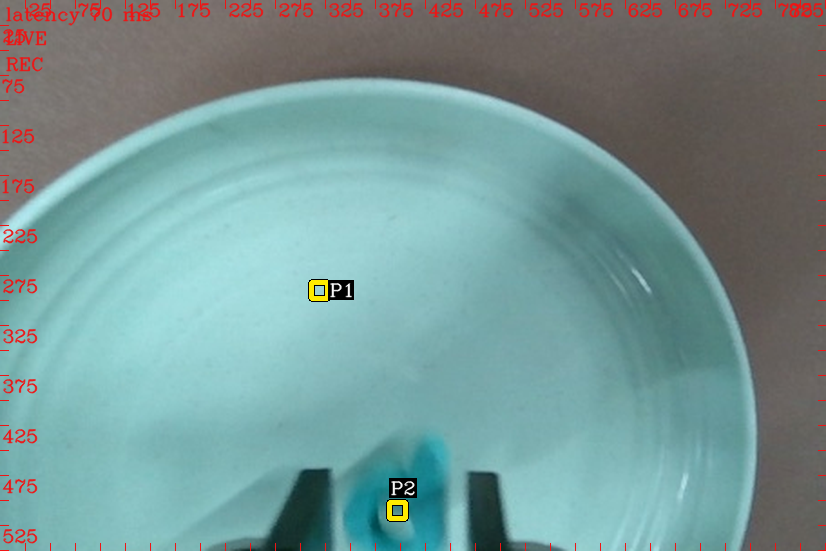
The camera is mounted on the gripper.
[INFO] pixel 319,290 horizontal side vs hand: left
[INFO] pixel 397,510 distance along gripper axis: 8 mm
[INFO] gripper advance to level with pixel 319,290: 8 mm
